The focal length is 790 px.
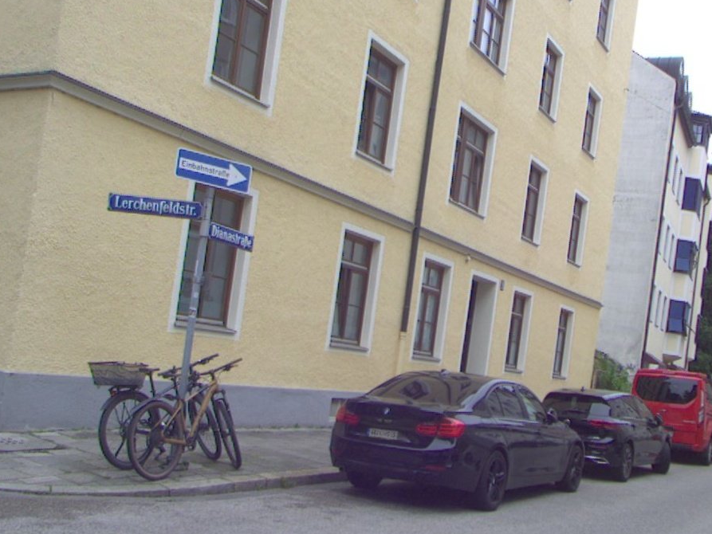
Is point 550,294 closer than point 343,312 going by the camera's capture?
No

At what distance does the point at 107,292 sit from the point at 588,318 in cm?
1831

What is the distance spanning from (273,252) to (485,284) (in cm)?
827

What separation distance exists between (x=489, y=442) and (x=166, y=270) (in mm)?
5027

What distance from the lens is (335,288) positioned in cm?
1378

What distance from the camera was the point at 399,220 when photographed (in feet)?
49.7

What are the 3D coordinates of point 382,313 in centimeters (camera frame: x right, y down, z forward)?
(52, 87, 1506)

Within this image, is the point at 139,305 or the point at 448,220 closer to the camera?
the point at 139,305

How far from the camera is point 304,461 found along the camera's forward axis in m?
9.68

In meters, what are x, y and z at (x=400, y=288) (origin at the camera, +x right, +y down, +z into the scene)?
(0.89, 0.42, 15.52)

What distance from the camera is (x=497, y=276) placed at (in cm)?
1908

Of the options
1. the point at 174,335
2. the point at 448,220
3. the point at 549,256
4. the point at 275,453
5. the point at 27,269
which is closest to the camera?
the point at 27,269

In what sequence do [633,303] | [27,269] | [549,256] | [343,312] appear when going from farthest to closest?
[633,303], [549,256], [343,312], [27,269]

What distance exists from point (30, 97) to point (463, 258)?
404 inches

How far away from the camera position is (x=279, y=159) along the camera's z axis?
1246 centimetres

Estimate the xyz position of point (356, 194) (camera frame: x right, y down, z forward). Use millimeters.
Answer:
(36, -1217, 14201)

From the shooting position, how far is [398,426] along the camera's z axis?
8084 millimetres

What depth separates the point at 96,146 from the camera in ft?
32.4

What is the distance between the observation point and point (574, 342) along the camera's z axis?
24.0 meters

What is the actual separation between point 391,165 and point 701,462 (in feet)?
34.8

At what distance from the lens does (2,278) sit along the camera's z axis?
935 centimetres

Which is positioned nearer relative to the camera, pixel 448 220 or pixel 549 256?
pixel 448 220

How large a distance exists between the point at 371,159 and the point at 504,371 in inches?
307
